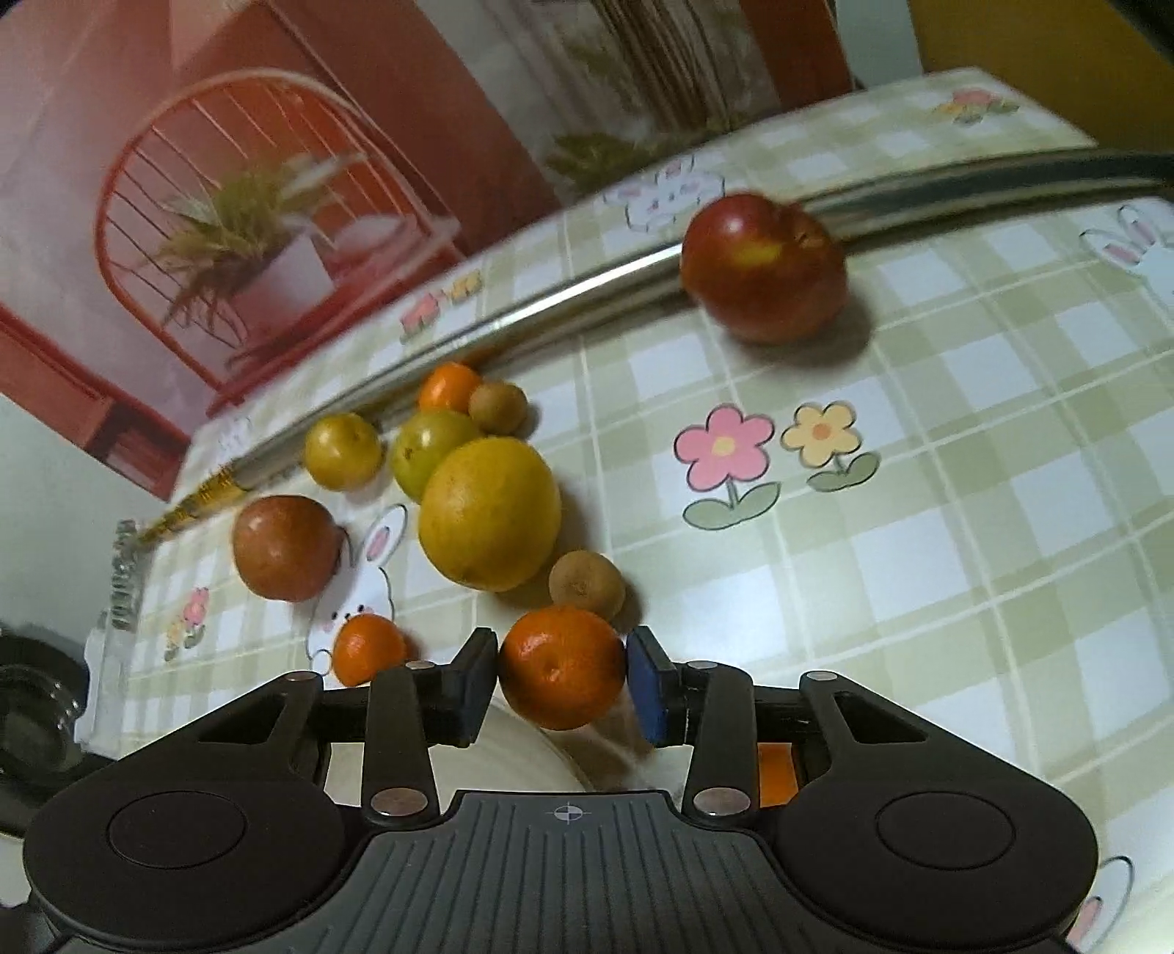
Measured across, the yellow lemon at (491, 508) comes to 5 centimetres.
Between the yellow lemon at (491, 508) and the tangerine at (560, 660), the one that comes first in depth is the tangerine.
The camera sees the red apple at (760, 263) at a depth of 18 centimetres.
